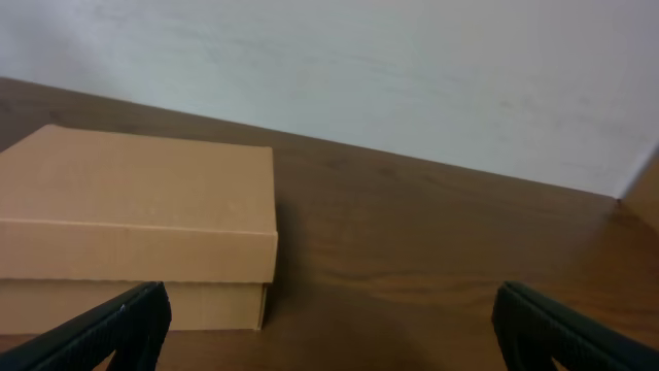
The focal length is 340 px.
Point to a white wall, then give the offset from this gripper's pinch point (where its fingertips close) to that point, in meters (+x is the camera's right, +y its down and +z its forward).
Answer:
(359,71), offset (0.056, -0.223, 0.465)

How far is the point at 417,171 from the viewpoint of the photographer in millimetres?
579

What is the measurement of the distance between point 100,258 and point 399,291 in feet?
0.838

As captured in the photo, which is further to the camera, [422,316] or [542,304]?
[422,316]

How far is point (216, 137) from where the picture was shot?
0.549 meters

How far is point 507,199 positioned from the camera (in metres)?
0.551

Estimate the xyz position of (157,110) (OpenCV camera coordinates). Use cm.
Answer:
(-30.5, -13.2, 59.8)

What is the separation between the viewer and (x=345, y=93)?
58.0cm

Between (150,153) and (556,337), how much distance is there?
290 mm

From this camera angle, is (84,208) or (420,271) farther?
(420,271)

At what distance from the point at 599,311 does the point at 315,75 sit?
0.498 m

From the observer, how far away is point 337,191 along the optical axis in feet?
1.563

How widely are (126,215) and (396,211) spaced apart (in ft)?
1.099

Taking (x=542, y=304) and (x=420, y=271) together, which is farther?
(x=420, y=271)

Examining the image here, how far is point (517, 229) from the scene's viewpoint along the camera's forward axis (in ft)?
1.555

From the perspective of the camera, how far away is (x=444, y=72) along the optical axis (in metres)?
0.552

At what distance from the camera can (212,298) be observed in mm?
241

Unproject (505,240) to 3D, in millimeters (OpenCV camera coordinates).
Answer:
(239, 76, 445)
